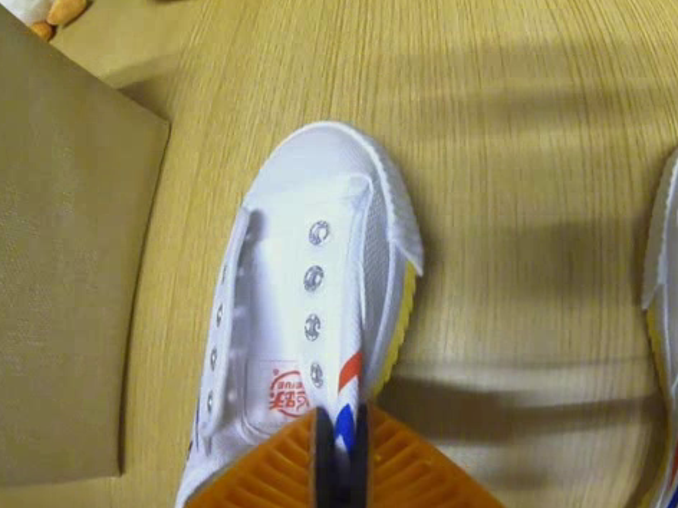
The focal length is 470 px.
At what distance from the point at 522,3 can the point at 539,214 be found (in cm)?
15.0

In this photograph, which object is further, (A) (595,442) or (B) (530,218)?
(B) (530,218)

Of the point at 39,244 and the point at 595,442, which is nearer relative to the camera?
the point at 595,442

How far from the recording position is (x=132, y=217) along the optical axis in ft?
0.863

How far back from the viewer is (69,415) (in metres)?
0.206

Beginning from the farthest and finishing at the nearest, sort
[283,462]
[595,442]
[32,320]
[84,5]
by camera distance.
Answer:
[84,5] > [32,320] > [595,442] > [283,462]

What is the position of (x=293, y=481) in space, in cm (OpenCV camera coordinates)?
(-1.1, 6.6, 10.5)

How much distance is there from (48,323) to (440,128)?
22.7 centimetres

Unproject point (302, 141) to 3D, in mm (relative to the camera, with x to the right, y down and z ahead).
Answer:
(-17, -58, 205)

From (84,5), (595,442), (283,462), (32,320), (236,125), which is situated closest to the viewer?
(283,462)

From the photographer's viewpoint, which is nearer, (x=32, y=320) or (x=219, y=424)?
(x=219, y=424)

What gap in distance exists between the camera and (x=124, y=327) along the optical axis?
0.828ft

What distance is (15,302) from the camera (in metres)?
0.184

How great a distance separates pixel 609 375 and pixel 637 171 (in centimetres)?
10.2

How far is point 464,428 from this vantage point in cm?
18.1

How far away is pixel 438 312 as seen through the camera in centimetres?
19.9

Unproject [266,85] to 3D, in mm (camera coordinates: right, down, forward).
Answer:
(-46, -121, 275)

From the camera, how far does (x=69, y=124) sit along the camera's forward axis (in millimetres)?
214

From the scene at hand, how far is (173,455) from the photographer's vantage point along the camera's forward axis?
230 millimetres

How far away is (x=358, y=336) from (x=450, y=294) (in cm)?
6.7

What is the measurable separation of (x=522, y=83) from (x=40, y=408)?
30.7 centimetres

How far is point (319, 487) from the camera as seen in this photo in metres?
0.103

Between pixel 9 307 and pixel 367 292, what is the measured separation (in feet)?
0.544
